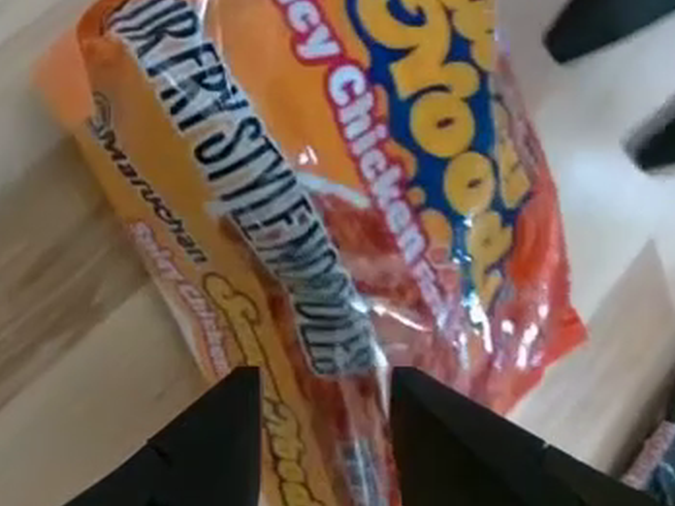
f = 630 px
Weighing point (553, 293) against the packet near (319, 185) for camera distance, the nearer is the packet near (319, 185).
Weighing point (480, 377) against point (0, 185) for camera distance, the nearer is point (0, 185).
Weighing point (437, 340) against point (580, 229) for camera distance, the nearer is point (437, 340).
